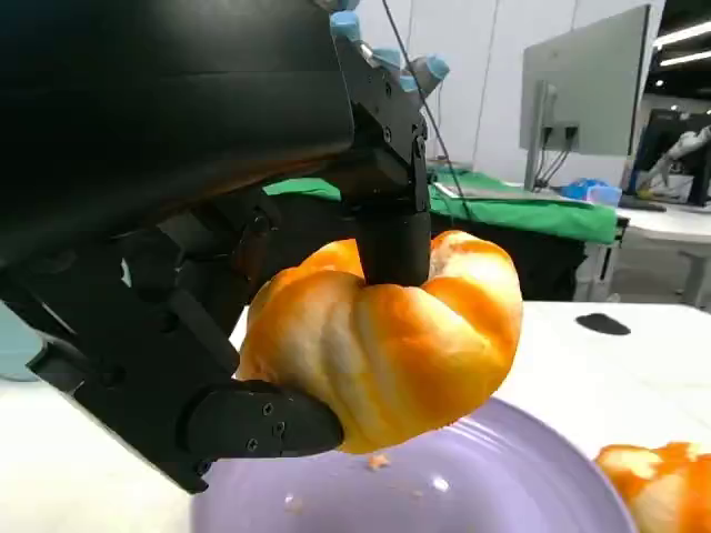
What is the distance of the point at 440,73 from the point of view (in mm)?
1437

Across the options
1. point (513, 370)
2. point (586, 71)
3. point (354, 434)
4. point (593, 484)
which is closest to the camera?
point (354, 434)

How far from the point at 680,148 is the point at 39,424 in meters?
2.199

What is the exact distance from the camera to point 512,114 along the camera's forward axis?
206.2cm

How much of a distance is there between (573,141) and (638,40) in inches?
12.00

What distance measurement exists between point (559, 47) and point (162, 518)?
4.979 feet

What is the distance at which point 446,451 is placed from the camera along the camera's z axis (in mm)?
262

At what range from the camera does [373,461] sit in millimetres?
248

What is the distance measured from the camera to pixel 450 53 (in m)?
1.936

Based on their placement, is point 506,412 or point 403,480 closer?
point 403,480

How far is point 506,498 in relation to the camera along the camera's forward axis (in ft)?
0.756

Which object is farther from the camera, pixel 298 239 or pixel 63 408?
pixel 298 239

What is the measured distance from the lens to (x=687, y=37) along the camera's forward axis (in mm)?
3958

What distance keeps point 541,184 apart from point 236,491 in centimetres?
138.9

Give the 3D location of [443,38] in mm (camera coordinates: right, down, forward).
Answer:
(362, -1016, 1911)

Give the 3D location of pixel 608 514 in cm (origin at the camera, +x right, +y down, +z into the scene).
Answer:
(11.4, 11.4, 19.9)

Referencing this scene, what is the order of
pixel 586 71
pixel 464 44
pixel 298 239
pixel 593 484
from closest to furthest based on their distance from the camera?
pixel 593 484 < pixel 298 239 < pixel 586 71 < pixel 464 44

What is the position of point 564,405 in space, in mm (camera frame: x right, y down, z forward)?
(156, 106, 333)

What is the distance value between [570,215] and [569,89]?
2.231 feet

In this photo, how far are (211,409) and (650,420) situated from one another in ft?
1.137

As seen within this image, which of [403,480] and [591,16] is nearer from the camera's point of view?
[403,480]

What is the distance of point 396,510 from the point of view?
0.218 metres

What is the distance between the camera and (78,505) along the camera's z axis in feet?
0.690
